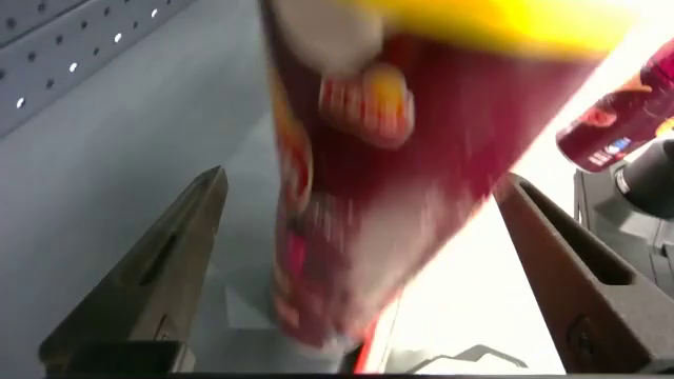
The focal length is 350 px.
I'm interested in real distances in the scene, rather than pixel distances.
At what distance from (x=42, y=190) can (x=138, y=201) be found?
0.068 m

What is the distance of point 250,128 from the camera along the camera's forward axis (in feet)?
0.973

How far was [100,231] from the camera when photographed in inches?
9.12

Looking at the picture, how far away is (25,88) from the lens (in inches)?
10.36

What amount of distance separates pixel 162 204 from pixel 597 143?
0.400 metres

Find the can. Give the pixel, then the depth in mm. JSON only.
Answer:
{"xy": [368, 211], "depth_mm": 90}

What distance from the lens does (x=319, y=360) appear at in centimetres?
19.9

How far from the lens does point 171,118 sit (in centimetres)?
29.5

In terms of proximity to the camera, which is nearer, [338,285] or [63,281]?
[338,285]

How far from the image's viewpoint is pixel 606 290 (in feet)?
0.251

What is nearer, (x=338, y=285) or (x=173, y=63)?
(x=338, y=285)

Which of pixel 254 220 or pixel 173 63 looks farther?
pixel 173 63

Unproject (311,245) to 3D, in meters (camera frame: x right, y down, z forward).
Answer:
(-0.008, 0.016, 0.110)

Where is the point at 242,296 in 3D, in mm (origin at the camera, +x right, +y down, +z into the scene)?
(-59, 64, 216)

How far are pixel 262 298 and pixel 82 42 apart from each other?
27.4 cm

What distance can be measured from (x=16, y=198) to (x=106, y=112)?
95mm

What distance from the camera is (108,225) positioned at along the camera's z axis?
234 millimetres

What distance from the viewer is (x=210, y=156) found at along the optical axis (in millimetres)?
276
